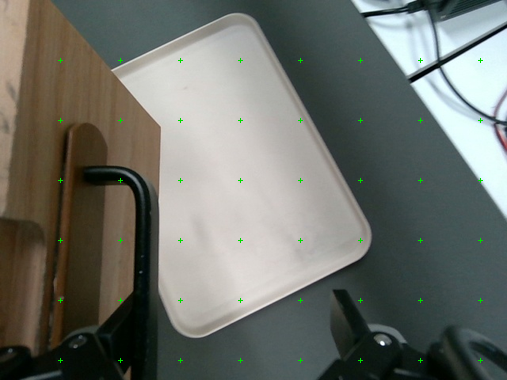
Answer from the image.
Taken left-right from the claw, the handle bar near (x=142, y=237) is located 3.9 cm left.
